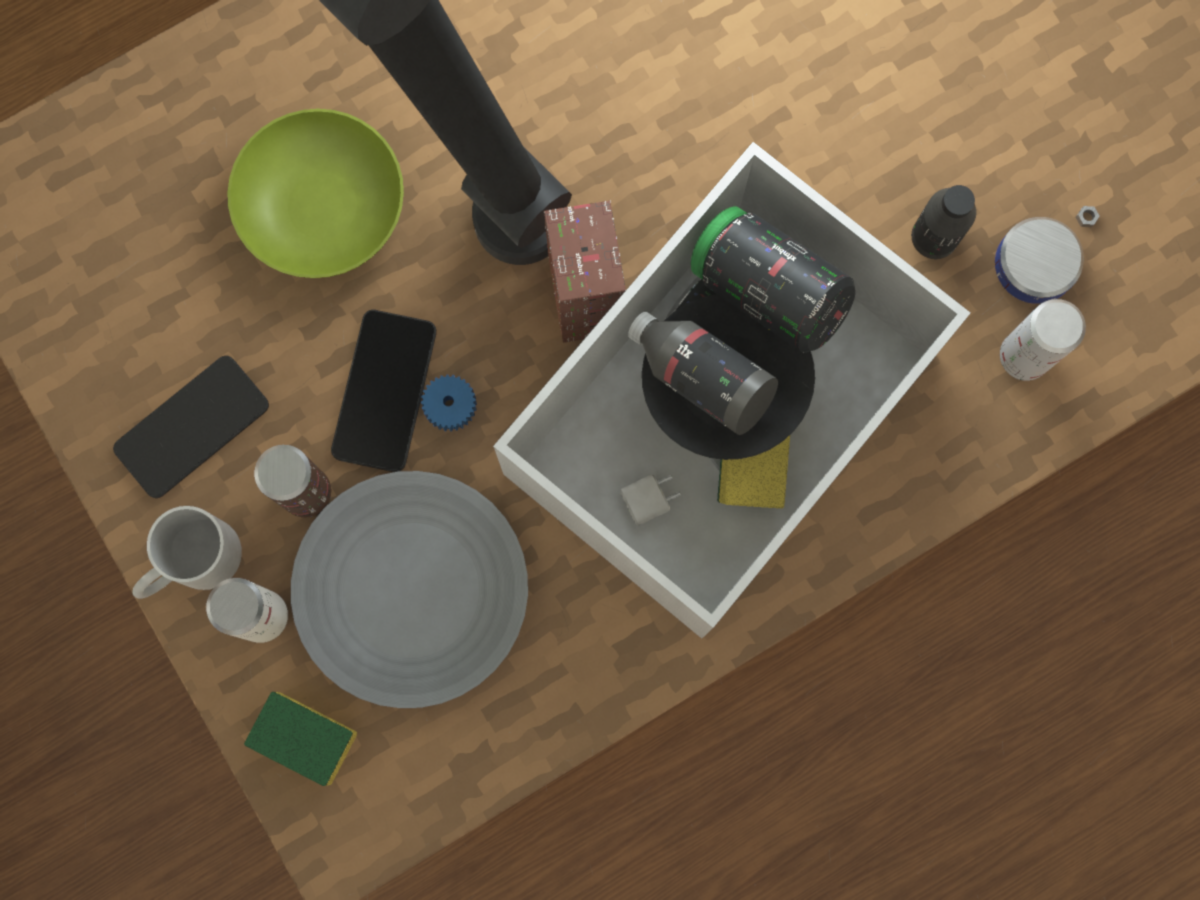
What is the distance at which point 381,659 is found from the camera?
1701 millimetres

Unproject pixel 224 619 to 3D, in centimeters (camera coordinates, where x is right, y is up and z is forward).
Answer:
(-34.7, -15.7, 158.0)

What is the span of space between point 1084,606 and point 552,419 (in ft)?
3.679

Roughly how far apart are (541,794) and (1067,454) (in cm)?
102.2

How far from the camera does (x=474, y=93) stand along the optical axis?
1297mm

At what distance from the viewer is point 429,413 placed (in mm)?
1726

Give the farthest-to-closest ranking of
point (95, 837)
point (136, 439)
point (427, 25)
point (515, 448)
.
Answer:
point (95, 837), point (136, 439), point (515, 448), point (427, 25)

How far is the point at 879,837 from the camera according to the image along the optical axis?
2.434 metres

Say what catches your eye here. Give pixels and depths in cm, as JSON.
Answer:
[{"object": "mug", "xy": [189, 551], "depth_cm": 172.1}, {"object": "can", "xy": [246, 610], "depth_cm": 158.1}]

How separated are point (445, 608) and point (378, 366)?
0.257 metres

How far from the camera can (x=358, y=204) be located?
1781mm

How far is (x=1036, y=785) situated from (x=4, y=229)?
1.580 metres

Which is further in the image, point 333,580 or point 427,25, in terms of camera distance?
point 333,580

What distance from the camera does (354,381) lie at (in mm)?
1746

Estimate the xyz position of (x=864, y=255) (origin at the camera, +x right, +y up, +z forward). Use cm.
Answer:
(25.3, 18.6, 163.7)

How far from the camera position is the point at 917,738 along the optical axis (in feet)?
8.063

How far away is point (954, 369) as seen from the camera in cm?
175.7

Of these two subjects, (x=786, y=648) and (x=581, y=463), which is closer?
(x=581, y=463)
